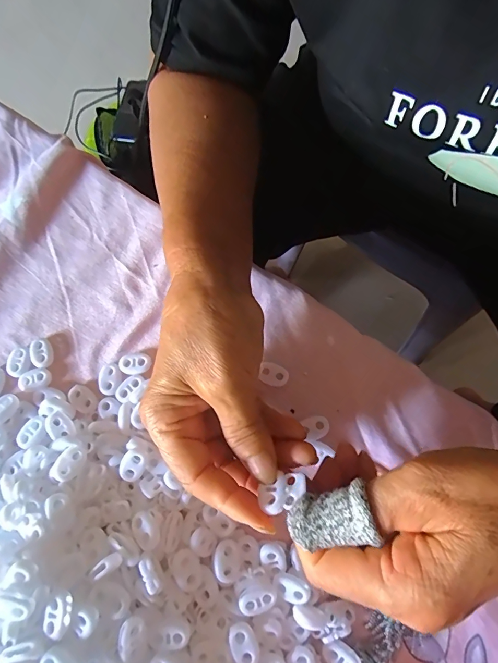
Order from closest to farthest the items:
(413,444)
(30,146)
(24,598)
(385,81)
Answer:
(24,598) < (385,81) < (413,444) < (30,146)

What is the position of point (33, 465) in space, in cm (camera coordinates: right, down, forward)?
(-13.6, 8.5, 23.9)

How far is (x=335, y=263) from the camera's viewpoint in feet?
2.854

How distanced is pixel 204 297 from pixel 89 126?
0.679m

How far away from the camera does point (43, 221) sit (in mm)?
308

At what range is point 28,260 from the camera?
0.299 meters

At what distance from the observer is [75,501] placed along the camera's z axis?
22.7cm

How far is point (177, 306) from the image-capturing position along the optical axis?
8.09 inches

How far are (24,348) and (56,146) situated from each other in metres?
0.175

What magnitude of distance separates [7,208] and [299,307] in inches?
9.69

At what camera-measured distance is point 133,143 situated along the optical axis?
25.99 inches

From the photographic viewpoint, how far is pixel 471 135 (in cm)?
21.9

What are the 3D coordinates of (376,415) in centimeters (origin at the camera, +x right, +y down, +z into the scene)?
(8.8, 5.8, 26.3)

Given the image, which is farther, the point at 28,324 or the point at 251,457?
the point at 28,324

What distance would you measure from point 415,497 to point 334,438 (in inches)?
3.93

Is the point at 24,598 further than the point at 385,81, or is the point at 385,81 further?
the point at 385,81

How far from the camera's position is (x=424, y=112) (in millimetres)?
223

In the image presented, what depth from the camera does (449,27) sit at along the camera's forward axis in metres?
0.193

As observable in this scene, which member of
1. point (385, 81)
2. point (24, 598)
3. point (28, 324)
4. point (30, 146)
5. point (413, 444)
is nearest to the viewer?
point (24, 598)

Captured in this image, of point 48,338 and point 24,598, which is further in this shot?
point 48,338

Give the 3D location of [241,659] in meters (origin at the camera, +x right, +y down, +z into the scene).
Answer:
(-0.004, 0.181, 0.209)

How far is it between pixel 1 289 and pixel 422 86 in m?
0.316

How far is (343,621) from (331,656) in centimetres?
2.0
